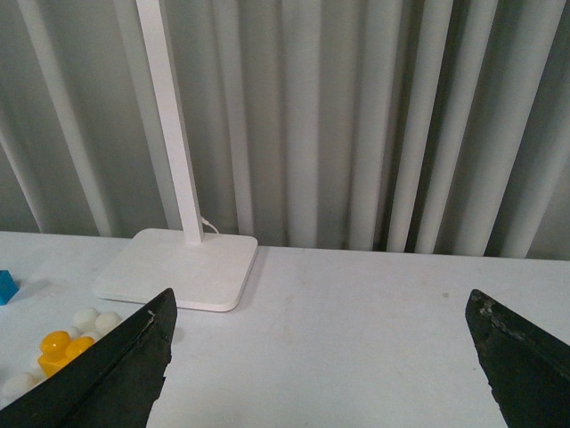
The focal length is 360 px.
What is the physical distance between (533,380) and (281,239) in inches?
23.97

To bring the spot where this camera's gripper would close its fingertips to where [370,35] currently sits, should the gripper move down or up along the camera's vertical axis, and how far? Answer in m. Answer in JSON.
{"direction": "up", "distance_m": 0.263}

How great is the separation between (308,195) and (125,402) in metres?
0.539

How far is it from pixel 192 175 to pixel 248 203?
0.412ft

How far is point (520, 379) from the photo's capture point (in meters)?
0.079

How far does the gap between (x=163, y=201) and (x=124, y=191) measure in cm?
9.4

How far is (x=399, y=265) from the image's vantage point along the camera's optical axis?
577 mm

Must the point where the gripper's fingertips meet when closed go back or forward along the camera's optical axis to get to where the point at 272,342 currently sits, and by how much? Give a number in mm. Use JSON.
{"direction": "forward", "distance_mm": 339}

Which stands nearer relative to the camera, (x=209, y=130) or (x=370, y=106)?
(x=370, y=106)

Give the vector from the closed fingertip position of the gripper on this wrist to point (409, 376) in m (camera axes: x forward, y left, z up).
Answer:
(0.294, -0.131, -0.155)

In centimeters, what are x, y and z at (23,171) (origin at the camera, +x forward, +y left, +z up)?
(65.2, 48.6, 8.7)

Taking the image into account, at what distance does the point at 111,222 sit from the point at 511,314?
0.739 metres

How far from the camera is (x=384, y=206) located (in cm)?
61.5

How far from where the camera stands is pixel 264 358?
0.420 metres

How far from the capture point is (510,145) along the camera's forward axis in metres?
0.491

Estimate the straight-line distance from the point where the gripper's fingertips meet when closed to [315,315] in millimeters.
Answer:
395

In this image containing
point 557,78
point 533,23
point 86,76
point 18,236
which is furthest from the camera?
point 18,236

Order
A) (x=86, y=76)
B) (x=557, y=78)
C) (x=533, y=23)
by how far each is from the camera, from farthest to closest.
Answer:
(x=86, y=76)
(x=557, y=78)
(x=533, y=23)

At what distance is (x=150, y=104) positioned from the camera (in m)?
0.555

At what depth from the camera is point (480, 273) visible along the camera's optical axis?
1.818 ft

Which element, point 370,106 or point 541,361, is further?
point 370,106

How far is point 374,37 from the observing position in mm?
462

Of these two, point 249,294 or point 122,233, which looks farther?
point 122,233

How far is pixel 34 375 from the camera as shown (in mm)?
378

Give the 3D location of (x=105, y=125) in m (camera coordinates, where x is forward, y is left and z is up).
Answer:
(0.612, 0.313, 0.162)

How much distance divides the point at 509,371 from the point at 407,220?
530 mm

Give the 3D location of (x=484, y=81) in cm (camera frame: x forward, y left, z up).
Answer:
(49.2, -27.8, 19.1)
